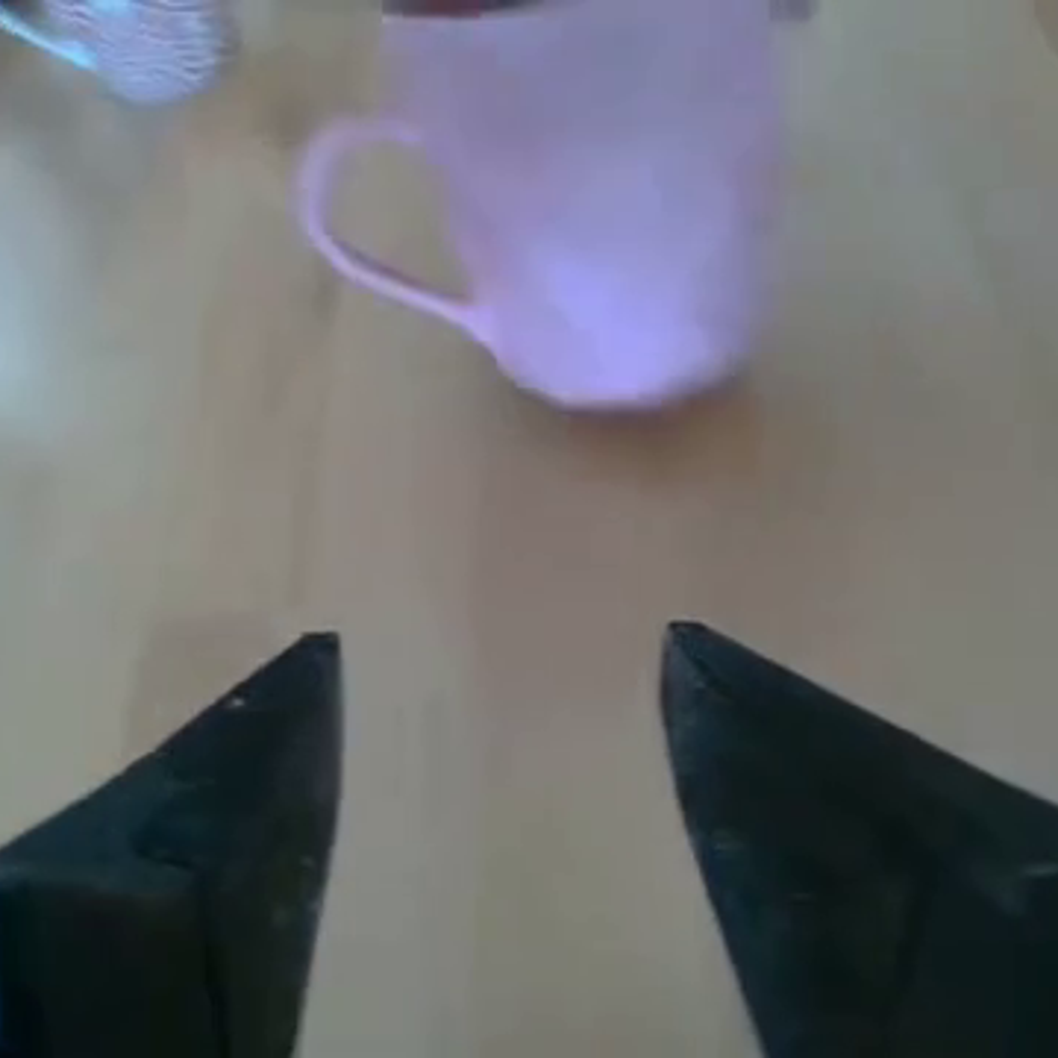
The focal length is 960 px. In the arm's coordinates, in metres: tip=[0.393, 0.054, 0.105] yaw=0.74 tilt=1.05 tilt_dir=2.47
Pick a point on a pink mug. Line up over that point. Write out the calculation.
Pink mug: pixel (583, 107)
Where the gripper would land: (601, 952)
Offset right in the picture ≈ 0.025 m
Offset up in the picture ≈ 0.129 m
Picture right, in the arm's axes = (cos(yaw), sin(yaw)) = (cos(0.74), sin(0.74)) = (0.738, 0.674)
Picture up, in the arm's axes = (-sin(yaw), cos(yaw)) = (-0.674, 0.738)
Move = offset right × picture right + offset up × picture up = 0.025 × (0.738, 0.674) + 0.129 × (-0.674, 0.738) = (-0.068, 0.112) m
Goal = tip + move = (0.393, 0.054) + (-0.068, 0.112) = (0.325, 0.166) m
Length of the move = √((-0.068)² + 0.112²) = 0.131 m
Already lined up (within 0.02 m)? 0.131 ≥ 0.02, so no
